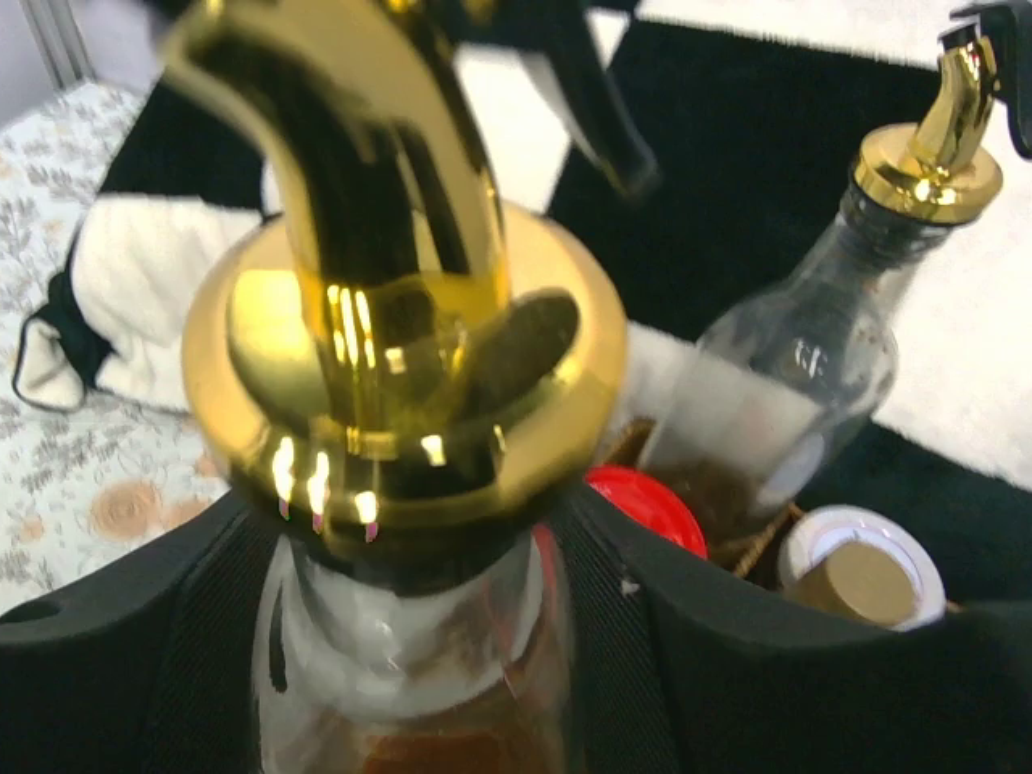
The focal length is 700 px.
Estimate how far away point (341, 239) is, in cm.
6.4
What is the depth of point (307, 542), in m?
0.074
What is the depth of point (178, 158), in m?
0.382
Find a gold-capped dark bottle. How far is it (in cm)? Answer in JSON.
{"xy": [405, 345], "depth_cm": 6.9}
